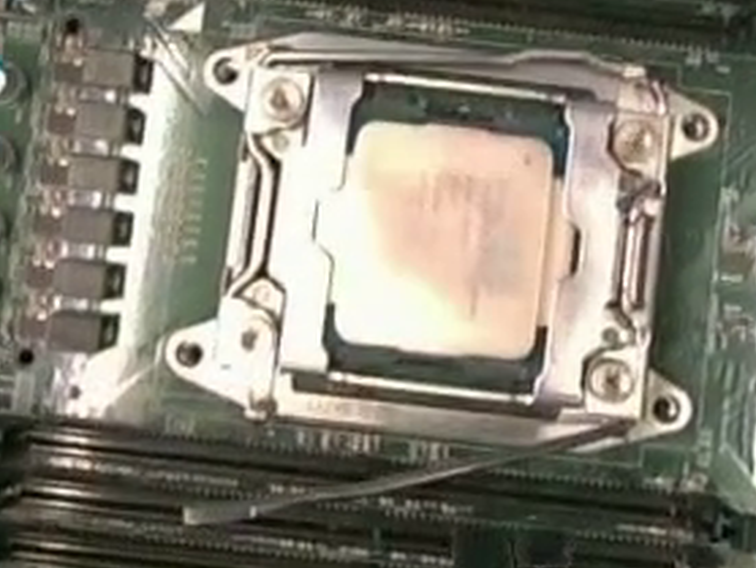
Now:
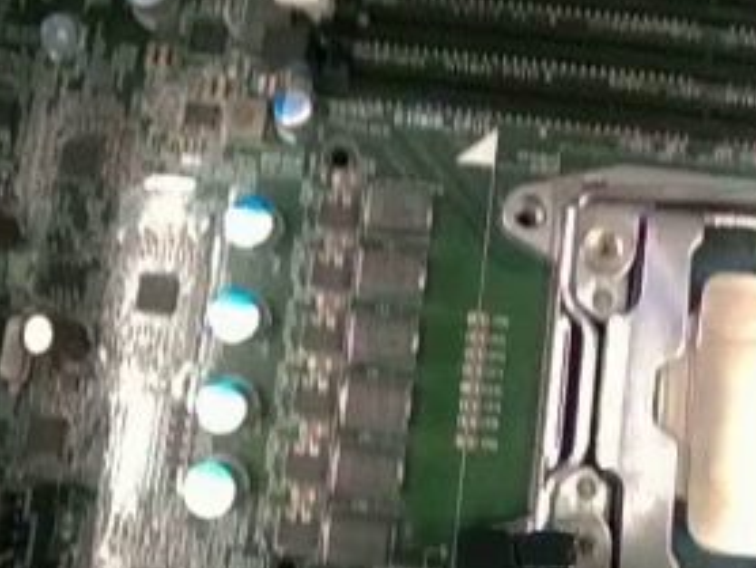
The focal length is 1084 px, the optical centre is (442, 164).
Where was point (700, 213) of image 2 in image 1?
[363, 72]
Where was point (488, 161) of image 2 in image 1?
[195, 29]
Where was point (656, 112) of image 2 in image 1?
out of view
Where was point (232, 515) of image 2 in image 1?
out of view
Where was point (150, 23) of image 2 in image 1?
out of view
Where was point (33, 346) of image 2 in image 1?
out of view
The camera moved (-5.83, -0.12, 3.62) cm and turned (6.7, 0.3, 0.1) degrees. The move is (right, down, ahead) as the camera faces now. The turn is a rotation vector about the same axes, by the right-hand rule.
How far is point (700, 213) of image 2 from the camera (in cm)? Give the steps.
In image 1: (363, 72)
Lens distortion: small
Without the rotation = (363, 72) rotated by (-6.7, -0.3, -0.1) degrees = (357, 199)
Shift in x = 357 - 700 = -343 px
Pixels from centre = 357 - 442 = -85 px
Depth = (focal length * move right - pixels from centre * move ahead) / shift = (1084 * (-5.83) - (-85) * 3.62) / (-343) = (-6319.72 - (-307.7)) / (-343) = -6012.02 / (-343) = 17.5 cm
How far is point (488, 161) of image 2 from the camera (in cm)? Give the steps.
In image 1: (195, 29)
Lens distortion: small
Without the rotation = (195, 29) rotated by (-6.7, -0.3, -0.1) degrees = (191, 157)
Shift in x = 191 - 488 = -297 px
Pixels from centre = 191 - 442 = -251 px
Depth = (focal length * move right - pixels from centre * move ahead) / shift = (1084 * (-5.83) - (-251) * 3.62) / (-297) = (-6319.72 - (-908.62)) / (-297) = -5411.1 / (-297) = 18.2 cm
